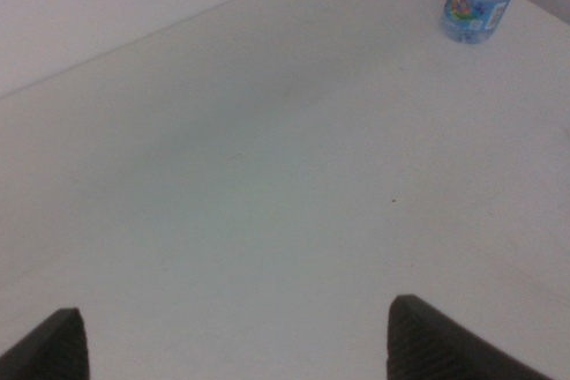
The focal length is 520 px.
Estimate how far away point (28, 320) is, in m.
0.433
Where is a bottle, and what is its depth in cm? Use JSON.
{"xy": [473, 14], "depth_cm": 58.7}
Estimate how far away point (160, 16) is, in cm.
62.8
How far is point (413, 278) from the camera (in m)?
0.450
